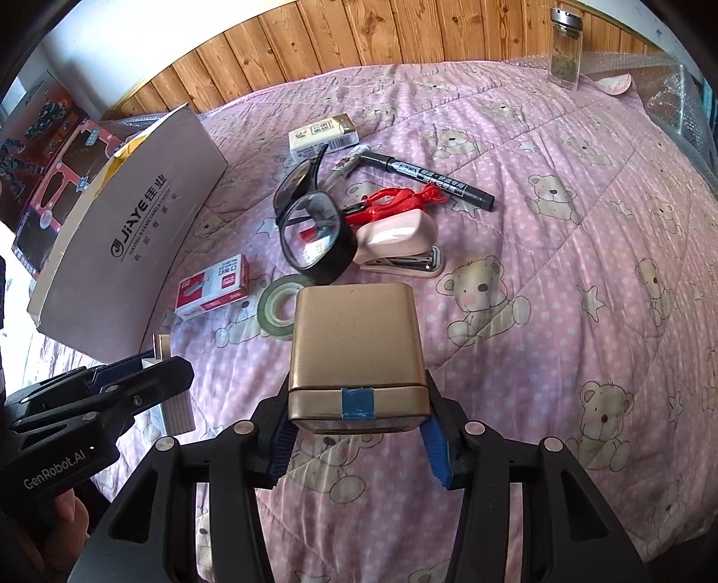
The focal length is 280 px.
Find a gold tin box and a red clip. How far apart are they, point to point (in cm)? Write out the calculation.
Gold tin box: at (356, 350), depth ≈ 9.3 cm
Red clip: at (395, 199), depth ≈ 20.6 cm
Offset in the image plane ≈ 10.2 cm
Depth offset = 20.6 − 9.3 = 11.3 cm
Total distance = √(offset in the image plane² + depth offset²) = √(10.2² + 11.3²) = 15.2 cm
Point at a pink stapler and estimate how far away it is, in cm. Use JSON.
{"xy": [397, 242], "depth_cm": 15.9}
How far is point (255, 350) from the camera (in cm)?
18.6
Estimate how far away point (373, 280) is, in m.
0.19
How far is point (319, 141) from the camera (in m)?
0.26
